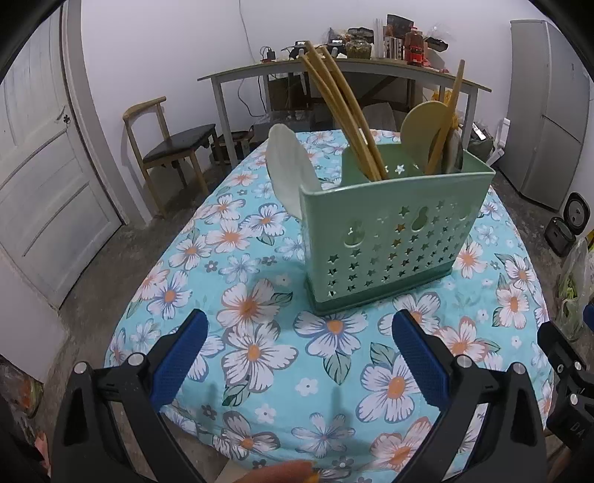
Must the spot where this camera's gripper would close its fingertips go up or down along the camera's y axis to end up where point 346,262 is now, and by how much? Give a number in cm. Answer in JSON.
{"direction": "up", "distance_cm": 2.5}

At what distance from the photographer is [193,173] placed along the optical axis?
4.994 feet

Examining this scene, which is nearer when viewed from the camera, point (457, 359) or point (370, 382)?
point (457, 359)

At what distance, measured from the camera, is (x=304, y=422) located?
0.499 feet

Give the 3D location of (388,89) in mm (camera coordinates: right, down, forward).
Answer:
(703, -1230, 1329)

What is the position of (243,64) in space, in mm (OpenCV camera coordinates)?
(-523, -1815, 1645)

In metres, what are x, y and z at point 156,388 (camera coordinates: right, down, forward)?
(-0.048, 0.047, 0.056)

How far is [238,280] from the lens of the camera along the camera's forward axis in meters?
0.26

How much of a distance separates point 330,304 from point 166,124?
1.54m

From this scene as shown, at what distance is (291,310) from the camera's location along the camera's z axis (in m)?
0.23

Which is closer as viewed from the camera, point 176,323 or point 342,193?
point 342,193

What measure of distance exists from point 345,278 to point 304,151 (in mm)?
115

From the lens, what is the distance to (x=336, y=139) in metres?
0.52

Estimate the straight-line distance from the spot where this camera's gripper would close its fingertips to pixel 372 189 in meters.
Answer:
0.09

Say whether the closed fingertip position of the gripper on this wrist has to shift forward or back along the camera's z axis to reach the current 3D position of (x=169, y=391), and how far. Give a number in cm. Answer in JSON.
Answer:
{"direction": "back", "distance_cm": 6.7}

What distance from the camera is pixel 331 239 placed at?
158 millimetres

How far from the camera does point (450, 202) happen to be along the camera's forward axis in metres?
0.16

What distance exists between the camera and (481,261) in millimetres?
240

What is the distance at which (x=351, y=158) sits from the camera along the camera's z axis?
0.18 metres

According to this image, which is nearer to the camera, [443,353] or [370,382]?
[443,353]

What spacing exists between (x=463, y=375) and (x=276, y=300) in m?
0.20

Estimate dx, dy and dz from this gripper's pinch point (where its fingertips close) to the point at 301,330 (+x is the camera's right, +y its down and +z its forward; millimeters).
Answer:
(5, 43, 83)

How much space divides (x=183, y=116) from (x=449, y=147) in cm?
167.9

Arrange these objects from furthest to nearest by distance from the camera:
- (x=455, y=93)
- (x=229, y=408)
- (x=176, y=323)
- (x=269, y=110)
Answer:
(x=269, y=110)
(x=176, y=323)
(x=229, y=408)
(x=455, y=93)

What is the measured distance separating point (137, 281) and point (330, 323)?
1072 millimetres

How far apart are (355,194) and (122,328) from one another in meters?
0.31

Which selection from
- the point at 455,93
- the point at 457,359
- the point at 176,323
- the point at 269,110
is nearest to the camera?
the point at 457,359
